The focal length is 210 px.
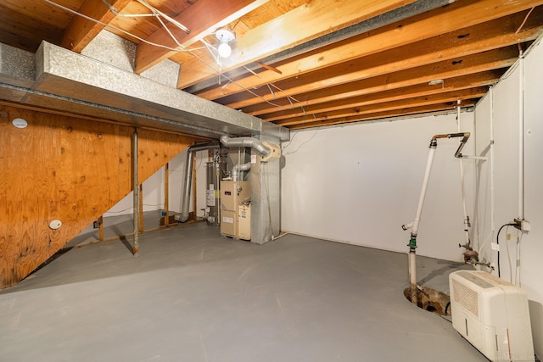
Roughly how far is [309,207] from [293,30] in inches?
121

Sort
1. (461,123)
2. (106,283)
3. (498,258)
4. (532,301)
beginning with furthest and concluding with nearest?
1. (461,123)
2. (106,283)
3. (498,258)
4. (532,301)

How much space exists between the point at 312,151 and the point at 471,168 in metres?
2.25

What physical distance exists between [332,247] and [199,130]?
289cm

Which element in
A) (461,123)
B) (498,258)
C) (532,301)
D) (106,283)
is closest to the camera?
(532,301)

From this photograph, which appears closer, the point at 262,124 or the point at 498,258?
the point at 498,258

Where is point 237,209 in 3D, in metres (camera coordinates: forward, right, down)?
(3.73, -0.61, 0.52)

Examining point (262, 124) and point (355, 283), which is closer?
point (355, 283)

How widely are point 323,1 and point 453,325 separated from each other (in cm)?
244

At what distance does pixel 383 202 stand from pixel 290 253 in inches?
66.4

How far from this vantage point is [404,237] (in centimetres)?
315

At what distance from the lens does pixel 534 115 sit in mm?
1402

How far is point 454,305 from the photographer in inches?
60.2

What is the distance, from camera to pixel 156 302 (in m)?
1.89

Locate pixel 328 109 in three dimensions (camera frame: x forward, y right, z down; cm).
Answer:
(281, 79, -98)

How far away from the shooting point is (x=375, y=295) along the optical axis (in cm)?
201

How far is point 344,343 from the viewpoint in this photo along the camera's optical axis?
1.43 metres

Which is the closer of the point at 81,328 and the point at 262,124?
the point at 81,328

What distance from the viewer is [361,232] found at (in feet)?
11.4

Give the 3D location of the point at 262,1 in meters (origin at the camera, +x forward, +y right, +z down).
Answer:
(0.99, -0.04, -0.87)

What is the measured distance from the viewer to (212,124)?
2779mm

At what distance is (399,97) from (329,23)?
60.7 inches

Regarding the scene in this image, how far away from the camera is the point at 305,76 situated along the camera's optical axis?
215cm
